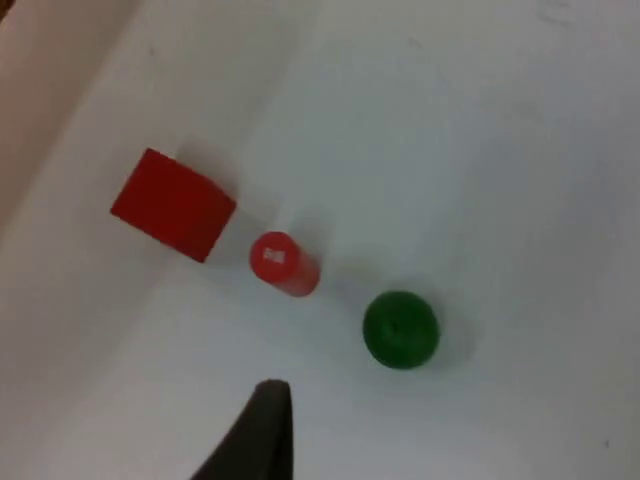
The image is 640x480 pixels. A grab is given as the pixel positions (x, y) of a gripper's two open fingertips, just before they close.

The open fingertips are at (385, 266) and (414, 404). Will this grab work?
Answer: Yes

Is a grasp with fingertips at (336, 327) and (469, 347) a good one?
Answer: Yes

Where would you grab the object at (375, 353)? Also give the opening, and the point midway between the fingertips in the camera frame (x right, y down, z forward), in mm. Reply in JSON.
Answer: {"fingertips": [[354, 360], [450, 306]], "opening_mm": 65, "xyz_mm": [49, 45, 360]}

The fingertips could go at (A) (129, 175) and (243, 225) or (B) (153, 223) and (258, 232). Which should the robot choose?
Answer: A

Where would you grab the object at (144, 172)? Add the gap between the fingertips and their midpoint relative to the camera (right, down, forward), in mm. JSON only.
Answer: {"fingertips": [[147, 253], [219, 172]], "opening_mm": 70, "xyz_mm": [-87, -29, 393]}

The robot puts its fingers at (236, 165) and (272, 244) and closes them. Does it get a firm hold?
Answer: No

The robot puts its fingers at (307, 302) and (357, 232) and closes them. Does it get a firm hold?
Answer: No

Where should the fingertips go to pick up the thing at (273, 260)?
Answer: [[258, 299], [314, 235]]

